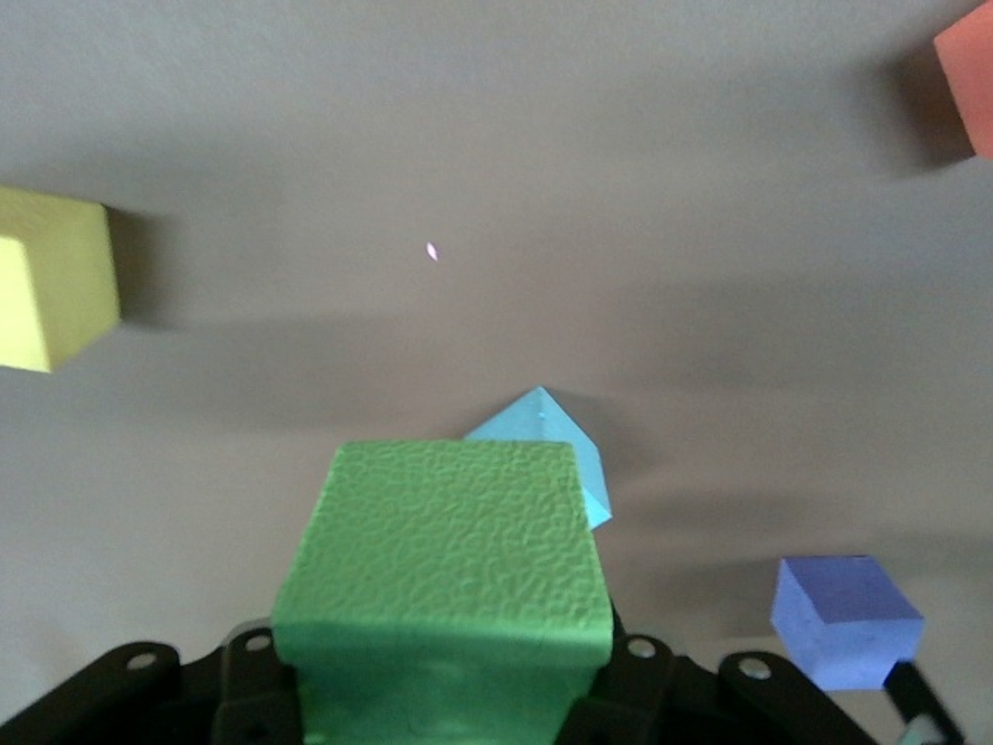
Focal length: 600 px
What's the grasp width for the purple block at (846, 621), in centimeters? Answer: 9.4 cm
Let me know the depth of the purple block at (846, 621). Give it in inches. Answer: 14.2 in
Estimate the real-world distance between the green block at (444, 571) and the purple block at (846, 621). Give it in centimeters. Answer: 34.8 cm
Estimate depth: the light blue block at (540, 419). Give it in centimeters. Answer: 32.0 cm
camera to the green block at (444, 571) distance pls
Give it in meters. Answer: 0.114 m
